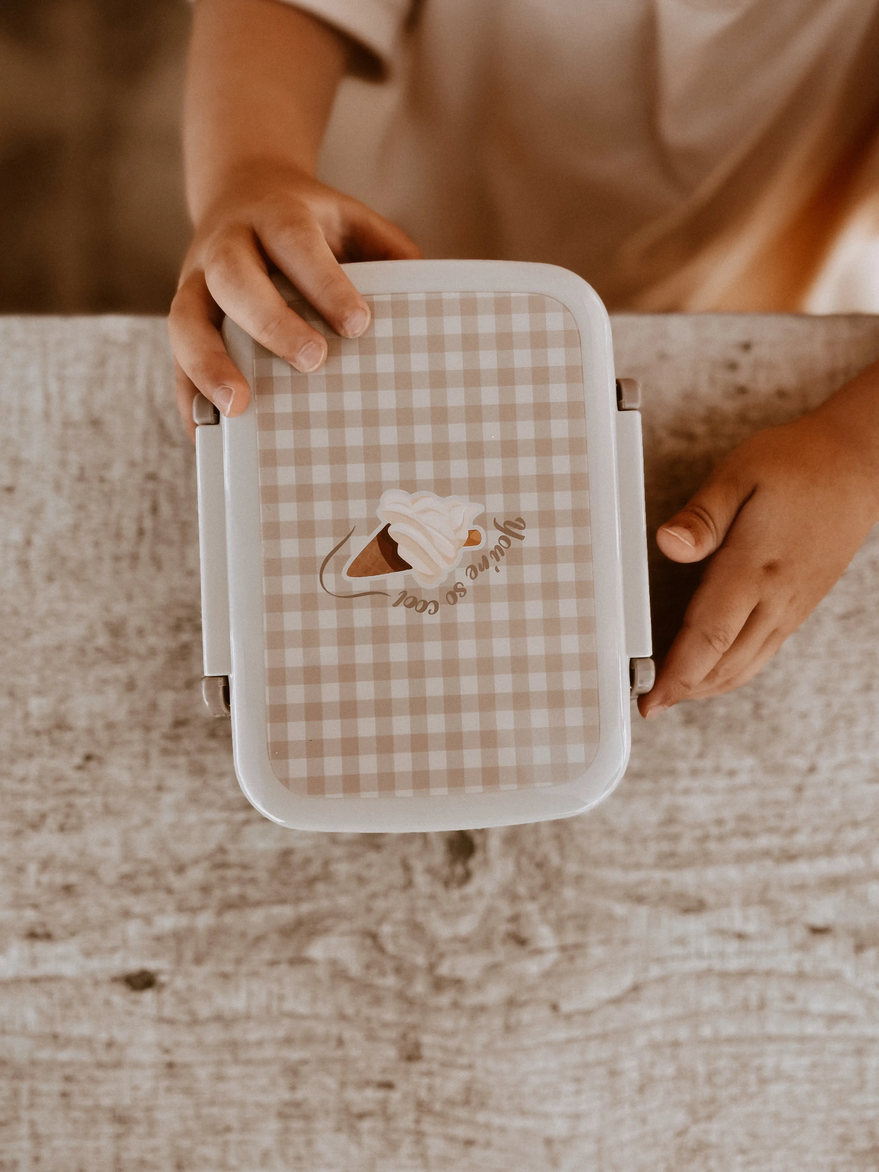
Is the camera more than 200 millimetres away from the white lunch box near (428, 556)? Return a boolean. true
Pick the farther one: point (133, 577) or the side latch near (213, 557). point (133, 577)
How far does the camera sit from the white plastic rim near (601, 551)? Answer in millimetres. 357 millimetres
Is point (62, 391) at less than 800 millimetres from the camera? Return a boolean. true
